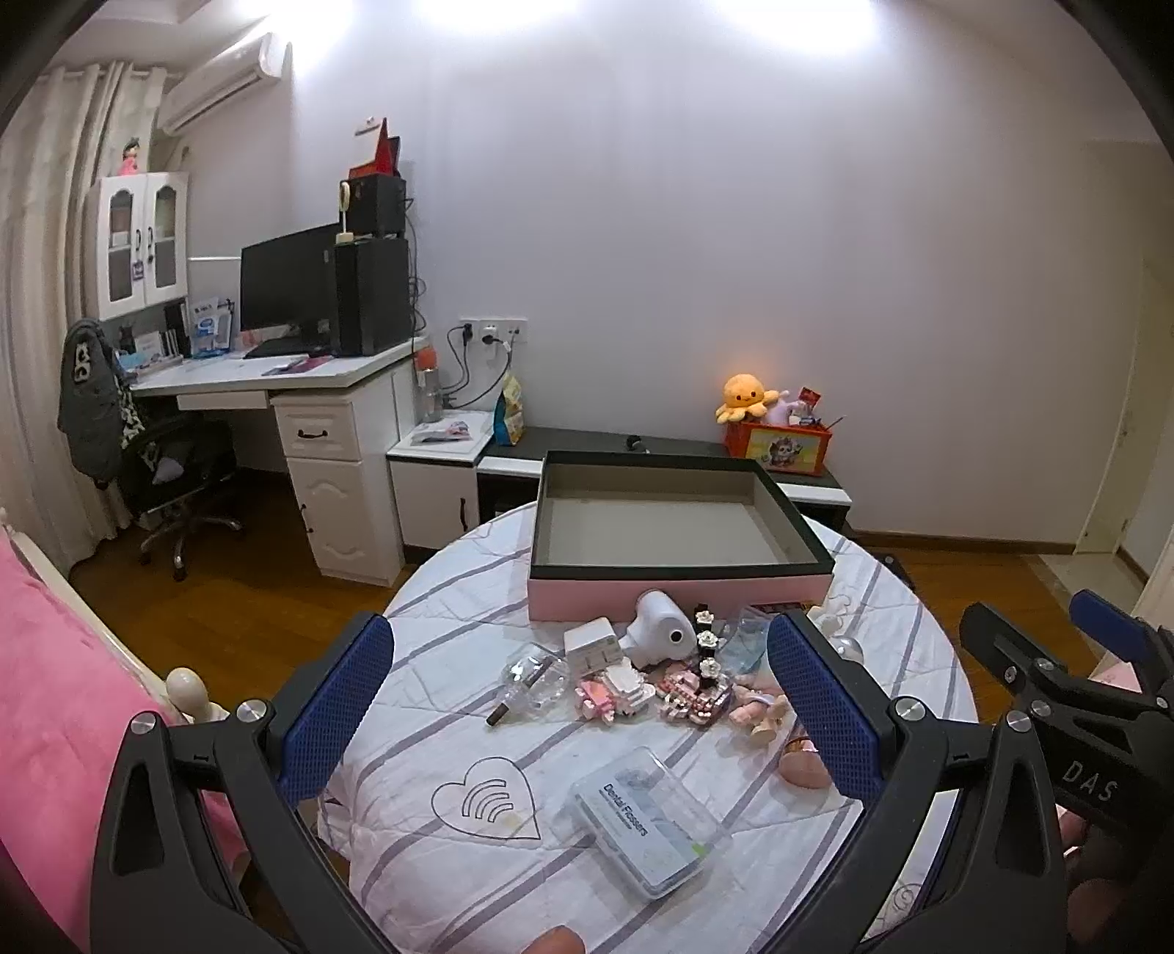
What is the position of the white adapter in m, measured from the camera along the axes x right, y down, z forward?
(0.011, 0.119, 0.312)
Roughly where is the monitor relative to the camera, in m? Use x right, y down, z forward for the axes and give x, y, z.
(-1.065, -0.716, 1.336)
